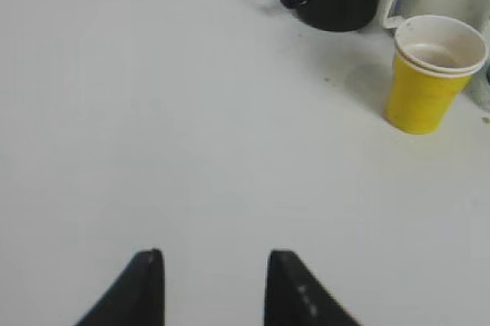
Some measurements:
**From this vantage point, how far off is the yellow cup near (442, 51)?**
around 47.7 cm

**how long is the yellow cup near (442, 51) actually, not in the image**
around 9.8 cm

